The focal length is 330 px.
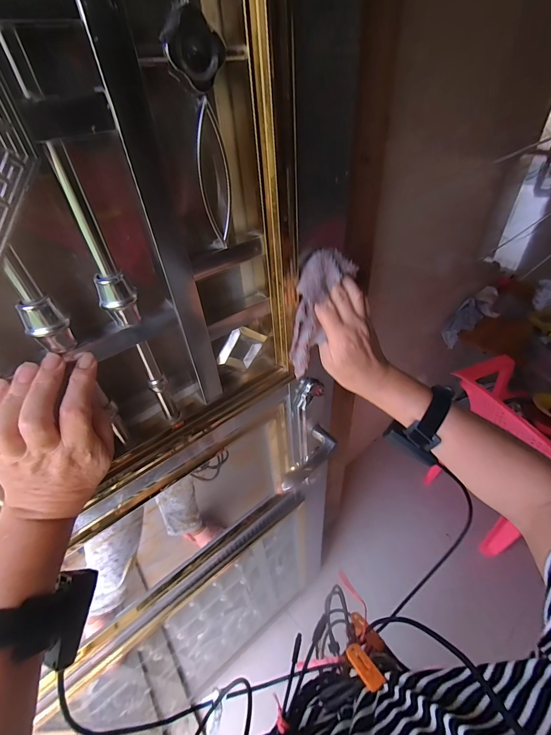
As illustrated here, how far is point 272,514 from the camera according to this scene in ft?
2.205

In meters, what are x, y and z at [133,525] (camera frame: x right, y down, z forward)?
(-0.380, 0.422, 0.869)

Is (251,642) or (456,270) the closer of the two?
(251,642)

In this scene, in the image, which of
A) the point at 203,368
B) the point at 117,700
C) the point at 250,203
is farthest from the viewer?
the point at 117,700

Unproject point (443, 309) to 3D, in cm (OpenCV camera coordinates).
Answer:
(90.6, -31.4, 176.0)

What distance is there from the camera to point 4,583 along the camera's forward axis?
0.248 m

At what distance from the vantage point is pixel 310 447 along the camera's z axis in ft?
1.870

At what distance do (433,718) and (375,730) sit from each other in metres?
0.053

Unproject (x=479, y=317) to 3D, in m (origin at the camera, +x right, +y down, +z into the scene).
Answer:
(0.942, -0.233, 1.505)

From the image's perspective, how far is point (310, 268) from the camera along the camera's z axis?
1.188ft

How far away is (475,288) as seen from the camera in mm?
1695

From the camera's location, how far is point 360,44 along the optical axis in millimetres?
277

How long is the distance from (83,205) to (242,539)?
0.619 metres

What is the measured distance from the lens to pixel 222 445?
1.479ft

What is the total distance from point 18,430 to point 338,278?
32.4 centimetres

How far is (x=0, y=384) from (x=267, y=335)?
268mm

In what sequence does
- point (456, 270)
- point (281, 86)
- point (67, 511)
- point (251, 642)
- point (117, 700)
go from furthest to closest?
1. point (456, 270)
2. point (251, 642)
3. point (117, 700)
4. point (67, 511)
5. point (281, 86)

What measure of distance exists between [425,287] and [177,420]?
173.0cm

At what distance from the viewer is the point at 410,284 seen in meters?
1.779

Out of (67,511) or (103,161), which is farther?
(67,511)

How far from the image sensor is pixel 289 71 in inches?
9.70

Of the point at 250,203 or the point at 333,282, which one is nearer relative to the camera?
the point at 250,203

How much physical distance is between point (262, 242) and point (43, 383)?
0.227m
